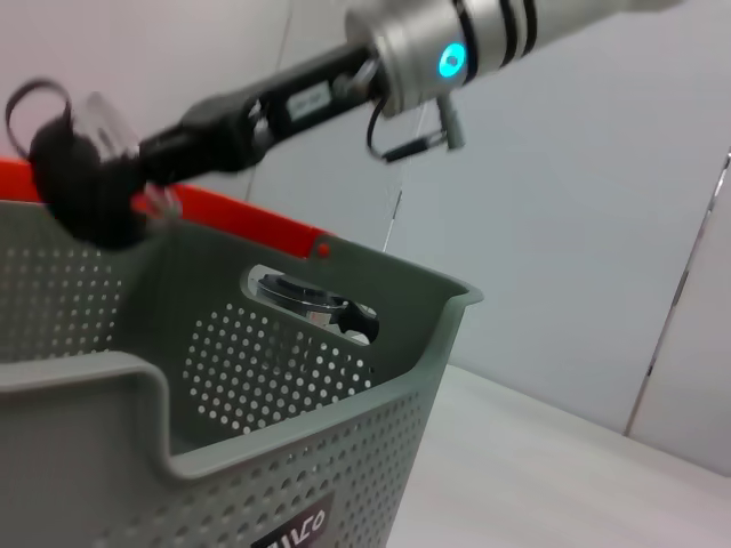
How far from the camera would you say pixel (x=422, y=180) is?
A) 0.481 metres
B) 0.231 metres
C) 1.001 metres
C) 1.001 metres
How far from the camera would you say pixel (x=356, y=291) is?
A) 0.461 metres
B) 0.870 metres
A) 0.461 metres
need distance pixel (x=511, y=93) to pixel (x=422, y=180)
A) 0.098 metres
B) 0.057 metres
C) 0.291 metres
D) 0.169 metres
D) 0.169 metres
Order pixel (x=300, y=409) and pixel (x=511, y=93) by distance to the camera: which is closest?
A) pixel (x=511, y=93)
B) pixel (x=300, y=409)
B) pixel (x=300, y=409)
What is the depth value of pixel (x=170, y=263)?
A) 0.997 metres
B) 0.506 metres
B) 0.506 metres
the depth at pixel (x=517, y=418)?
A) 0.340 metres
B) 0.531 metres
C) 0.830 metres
C) 0.830 metres
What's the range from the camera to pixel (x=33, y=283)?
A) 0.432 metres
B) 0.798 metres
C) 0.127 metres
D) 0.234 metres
A) 0.432 metres
